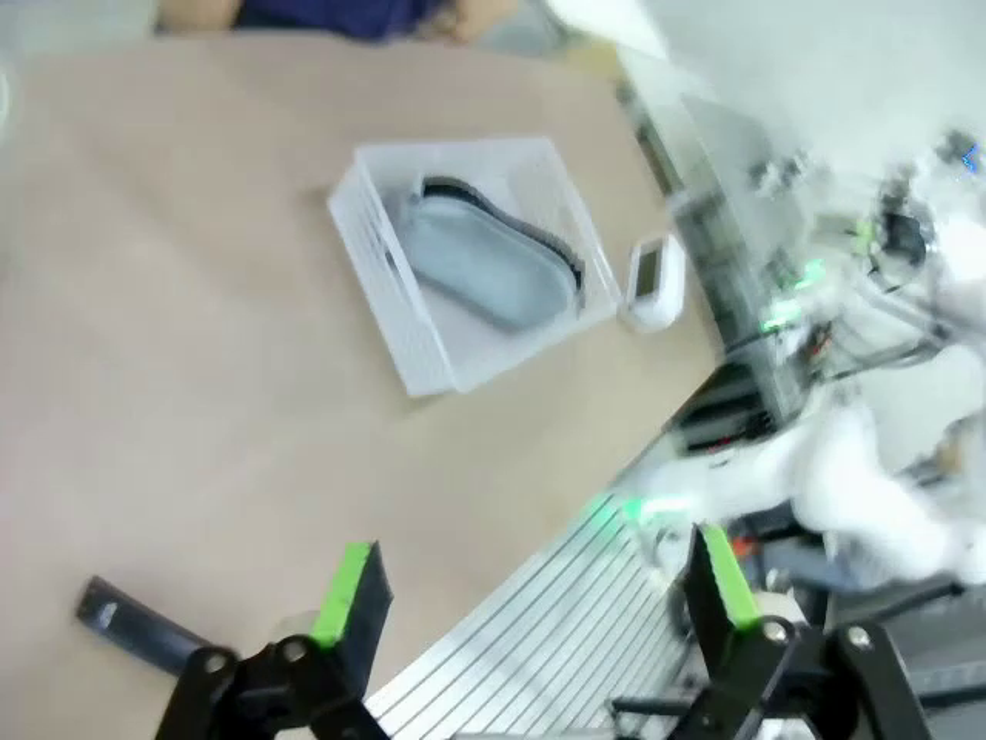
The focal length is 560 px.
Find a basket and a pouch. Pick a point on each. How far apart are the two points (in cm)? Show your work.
Basket: at (372, 262), depth ~ 46.0 cm
Pouch: at (479, 267), depth ~ 51.9 cm
Gap across the image ~ 9.0 cm
Depth gap = 51.9 - 46.0 = 5.9 cm
Straight-line distance = sqrt(gap across the image**2 + depth gap**2) = sqrt(9.0**2 + 5.9**2) = 10.8 cm
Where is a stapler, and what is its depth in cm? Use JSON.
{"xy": [147, 625], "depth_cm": 26.1}
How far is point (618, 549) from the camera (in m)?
0.889
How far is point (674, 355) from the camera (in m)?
0.877
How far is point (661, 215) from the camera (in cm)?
98.2
